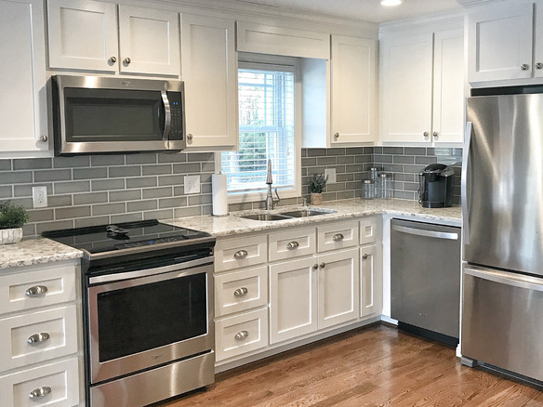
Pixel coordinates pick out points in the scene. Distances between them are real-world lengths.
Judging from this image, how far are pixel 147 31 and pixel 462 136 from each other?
2188 millimetres

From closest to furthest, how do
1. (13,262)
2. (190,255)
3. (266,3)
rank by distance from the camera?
(13,262), (190,255), (266,3)

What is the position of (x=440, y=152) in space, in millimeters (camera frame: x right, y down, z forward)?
(1264, -380, 4571)

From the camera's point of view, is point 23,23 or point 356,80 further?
point 356,80

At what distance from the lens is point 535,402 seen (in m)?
3.22

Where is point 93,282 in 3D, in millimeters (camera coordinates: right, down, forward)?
(-829, 366, 2860)

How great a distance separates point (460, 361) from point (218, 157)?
6.57 feet

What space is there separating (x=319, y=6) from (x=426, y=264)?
183cm

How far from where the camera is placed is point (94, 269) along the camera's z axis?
2.86 metres

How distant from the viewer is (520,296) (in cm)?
339

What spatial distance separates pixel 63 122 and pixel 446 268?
8.15 ft

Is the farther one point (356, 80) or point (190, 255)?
point (356, 80)

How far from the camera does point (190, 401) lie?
326 centimetres

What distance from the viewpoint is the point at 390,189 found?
4.94m

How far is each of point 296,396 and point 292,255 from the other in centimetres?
88

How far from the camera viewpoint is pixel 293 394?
335 centimetres

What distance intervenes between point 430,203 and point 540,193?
1.14 m

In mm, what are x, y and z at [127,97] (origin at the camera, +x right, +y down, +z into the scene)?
(-748, -554, 3197)

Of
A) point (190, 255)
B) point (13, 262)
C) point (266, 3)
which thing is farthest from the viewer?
point (266, 3)

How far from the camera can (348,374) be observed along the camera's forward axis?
3.61 m

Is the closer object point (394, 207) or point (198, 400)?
point (198, 400)

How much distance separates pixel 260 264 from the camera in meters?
3.65

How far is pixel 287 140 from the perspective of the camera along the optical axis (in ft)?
14.9
